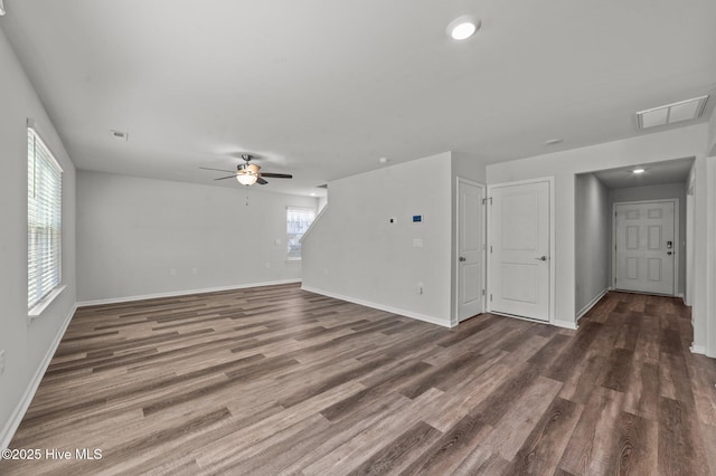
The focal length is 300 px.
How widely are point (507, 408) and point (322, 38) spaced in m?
2.92

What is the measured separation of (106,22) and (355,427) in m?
2.96

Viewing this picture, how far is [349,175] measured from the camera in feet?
19.9

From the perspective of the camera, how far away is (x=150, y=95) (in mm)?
2697

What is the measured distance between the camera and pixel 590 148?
4.05m

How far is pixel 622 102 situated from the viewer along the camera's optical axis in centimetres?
277

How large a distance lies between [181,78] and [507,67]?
8.30 feet

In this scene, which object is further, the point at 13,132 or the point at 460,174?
the point at 460,174

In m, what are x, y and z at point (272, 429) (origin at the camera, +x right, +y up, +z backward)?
(-0.57, -1.28, -2.00)

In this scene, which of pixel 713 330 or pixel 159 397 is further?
pixel 713 330

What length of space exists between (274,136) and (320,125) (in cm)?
73

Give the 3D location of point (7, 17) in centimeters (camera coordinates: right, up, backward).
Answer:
(-202, 127, -173)

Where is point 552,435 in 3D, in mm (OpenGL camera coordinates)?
(1267, -1289, -1956)

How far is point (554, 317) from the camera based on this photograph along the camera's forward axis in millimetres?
4383

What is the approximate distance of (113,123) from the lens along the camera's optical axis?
337 centimetres

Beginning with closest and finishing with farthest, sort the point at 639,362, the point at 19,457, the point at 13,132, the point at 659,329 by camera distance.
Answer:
the point at 19,457 → the point at 13,132 → the point at 639,362 → the point at 659,329

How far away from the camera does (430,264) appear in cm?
462

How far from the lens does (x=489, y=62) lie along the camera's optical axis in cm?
216

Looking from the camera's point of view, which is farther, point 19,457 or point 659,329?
point 659,329

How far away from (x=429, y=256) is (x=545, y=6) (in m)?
3.38

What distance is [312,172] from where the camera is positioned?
580 centimetres

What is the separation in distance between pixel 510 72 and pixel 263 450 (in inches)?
123

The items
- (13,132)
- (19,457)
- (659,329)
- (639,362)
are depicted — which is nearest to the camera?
(19,457)
